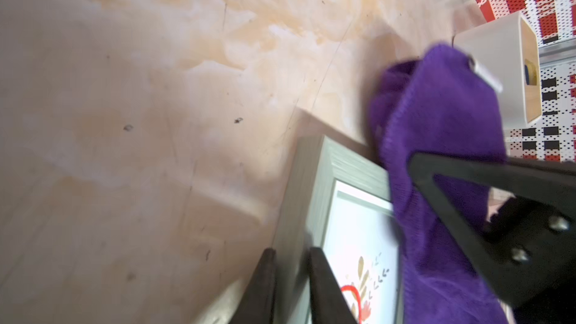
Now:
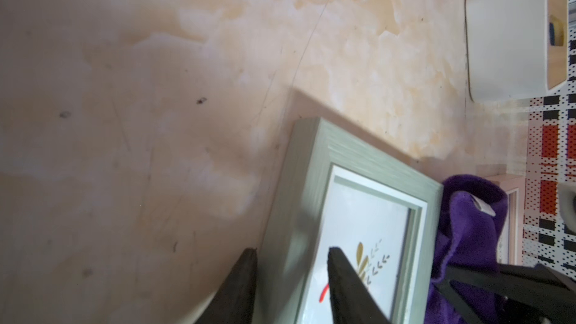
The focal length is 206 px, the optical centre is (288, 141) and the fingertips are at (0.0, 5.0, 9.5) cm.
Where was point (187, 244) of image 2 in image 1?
[218, 253]
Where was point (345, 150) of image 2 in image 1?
[346, 166]
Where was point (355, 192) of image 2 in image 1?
[356, 207]
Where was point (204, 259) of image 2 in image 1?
[231, 269]
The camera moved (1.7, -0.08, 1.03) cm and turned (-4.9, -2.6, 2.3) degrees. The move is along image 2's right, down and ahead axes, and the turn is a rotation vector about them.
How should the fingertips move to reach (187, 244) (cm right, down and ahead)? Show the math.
Match in image 1: (218, 253)
Lens distortion: small
With the camera's turn undone = (218, 253) rotated by (4.9, 2.6, -2.3) degrees = (235, 232)
Parallax in x = 235 - 187 = 48 px
Pixels from centre = 235 - 288 = -53 px
Depth = (focal length * move right - pixels from centre * move ahead) / parallax = (206 * 1.7 - (-53) * 1.03) / 48 = (350.2 - (-54.59)) / 48 = 404.79 / 48 = 8.4 cm
Right of the camera ≈ -4.2 cm
Down from the camera ≈ 3.9 cm
From the fingertips = (right, down, depth) - fingertips = (-4.2, 3.9, 8.4) - (0.0, 5.0, 9.5) = (-4.2, -1.1, -1.1) cm
Between the fingers? maybe
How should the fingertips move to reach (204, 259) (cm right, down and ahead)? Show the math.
Match in image 1: (231, 269)
Lens distortion: small
With the camera's turn undone = (231, 269) rotated by (4.9, 2.6, -2.3) degrees = (248, 246)
Parallax in x = 248 - 204 = 44 px
Pixels from centre = 248 - 288 = -40 px
Depth = (focal length * move right - pixels from centre * move ahead) / parallax = (206 * 1.7 - (-40) * 1.03) / 44 = (350.2 - (-41.2)) / 44 = 391.4 / 44 = 8.9 cm
Right of the camera ≈ -3.7 cm
Down from the camera ≈ 4.8 cm
From the fingertips = (right, down, depth) - fingertips = (-3.7, 4.8, 8.9) - (0.0, 5.0, 9.5) = (-3.7, -0.2, -0.6) cm
Between the fingers? maybe
